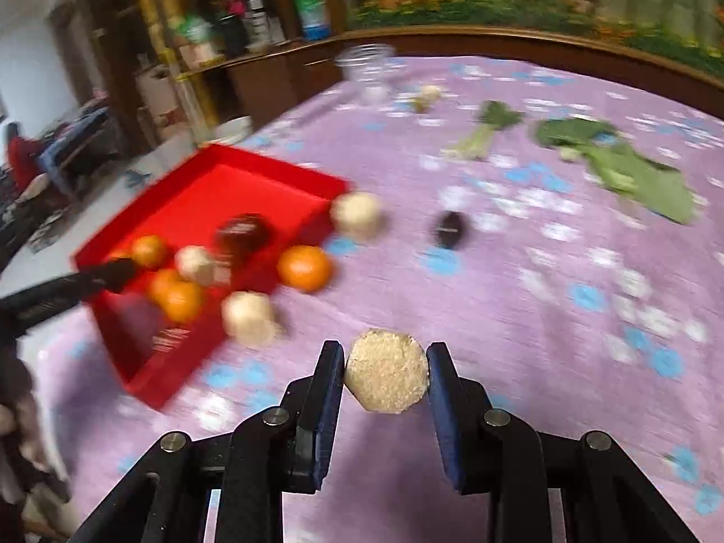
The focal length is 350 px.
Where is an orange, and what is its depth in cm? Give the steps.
Pixel: (303, 268)
Opposite edges: (304, 245), (304, 291)
Size in pixels = 291 − 245 = 46 px
Physical size ≈ 3.3 cm
Distance from the camera = focal length × physical size / size in pixels = 350 × 3.3 / 46 = 25.1 cm
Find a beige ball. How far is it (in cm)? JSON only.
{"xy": [387, 371], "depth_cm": 10.3}
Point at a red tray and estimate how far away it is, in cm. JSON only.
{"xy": [219, 184], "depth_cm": 37.1}
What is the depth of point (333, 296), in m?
0.241
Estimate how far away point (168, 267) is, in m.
0.284
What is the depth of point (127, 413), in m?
0.187
